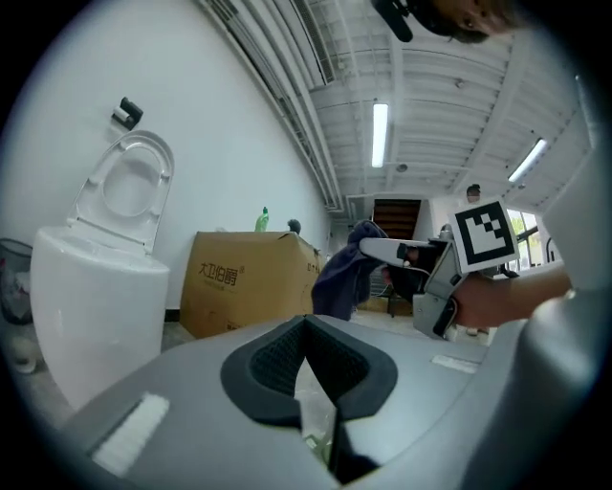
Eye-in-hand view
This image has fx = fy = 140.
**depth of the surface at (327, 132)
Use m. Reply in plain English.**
From where the picture was taken, the surface at (327, 132) is about 2.11 m away.

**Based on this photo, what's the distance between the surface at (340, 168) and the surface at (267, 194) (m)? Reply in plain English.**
Between the surface at (340, 168) and the surface at (267, 194), the distance is 2.07 m.

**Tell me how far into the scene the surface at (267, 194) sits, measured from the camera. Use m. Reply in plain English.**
The surface at (267, 194) is at a depth of 1.61 m.

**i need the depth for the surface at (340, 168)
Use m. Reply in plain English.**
The depth of the surface at (340, 168) is 2.91 m.

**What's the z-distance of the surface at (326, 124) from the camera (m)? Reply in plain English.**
The surface at (326, 124) sits 1.97 m from the camera.

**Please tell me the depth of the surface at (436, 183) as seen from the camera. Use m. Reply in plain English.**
From the viewpoint of this photo, the surface at (436, 183) is 2.55 m away.

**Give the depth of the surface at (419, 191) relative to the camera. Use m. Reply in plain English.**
The surface at (419, 191) lies at roughly 2.78 m from the camera.

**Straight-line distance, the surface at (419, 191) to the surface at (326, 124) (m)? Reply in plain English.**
The segment joining the surface at (419, 191) and the surface at (326, 124) has a length of 2.54 m.

